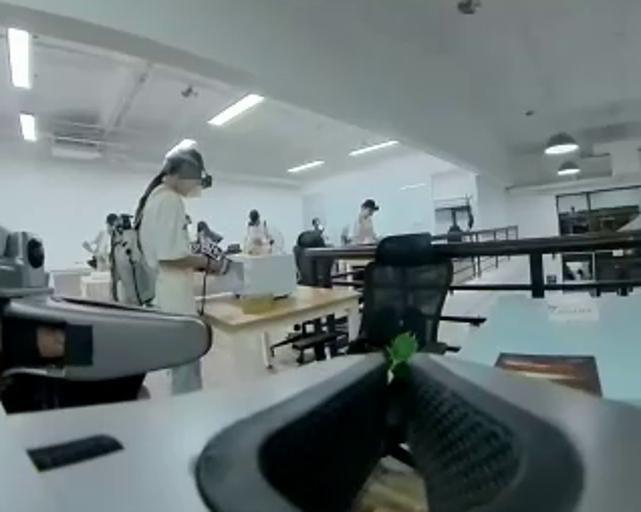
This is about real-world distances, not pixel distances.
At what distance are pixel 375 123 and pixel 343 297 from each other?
1.881 meters

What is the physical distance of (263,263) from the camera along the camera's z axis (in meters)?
1.766

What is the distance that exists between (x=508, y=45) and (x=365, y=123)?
2.297 metres

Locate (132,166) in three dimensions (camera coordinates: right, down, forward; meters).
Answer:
(-3.813, -1.626, 5.703)

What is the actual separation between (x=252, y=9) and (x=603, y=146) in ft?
22.970

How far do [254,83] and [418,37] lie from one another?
2.291 meters

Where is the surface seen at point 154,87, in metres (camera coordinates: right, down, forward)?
(-2.603, -2.362, 4.041)

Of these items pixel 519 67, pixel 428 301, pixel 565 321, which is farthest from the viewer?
pixel 519 67

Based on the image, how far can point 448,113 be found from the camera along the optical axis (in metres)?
3.658

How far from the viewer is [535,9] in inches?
80.46

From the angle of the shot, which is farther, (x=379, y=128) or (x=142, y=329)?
(x=379, y=128)

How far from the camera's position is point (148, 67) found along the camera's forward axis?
354.7 cm

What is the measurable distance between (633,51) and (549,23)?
1609mm

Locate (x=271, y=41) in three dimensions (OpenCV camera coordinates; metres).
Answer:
(-0.422, -1.488, 1.874)

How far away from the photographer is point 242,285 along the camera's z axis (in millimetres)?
1796

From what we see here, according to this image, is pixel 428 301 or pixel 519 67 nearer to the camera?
pixel 428 301

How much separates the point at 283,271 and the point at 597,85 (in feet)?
17.817

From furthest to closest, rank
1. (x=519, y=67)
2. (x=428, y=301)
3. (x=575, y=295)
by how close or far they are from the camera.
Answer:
(x=519, y=67) > (x=428, y=301) > (x=575, y=295)

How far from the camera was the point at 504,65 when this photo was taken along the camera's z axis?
10.202 feet

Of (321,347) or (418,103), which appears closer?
(321,347)

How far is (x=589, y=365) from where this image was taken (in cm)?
50.0

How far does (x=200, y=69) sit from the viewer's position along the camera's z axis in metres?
1.680

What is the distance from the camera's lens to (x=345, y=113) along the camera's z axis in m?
2.488
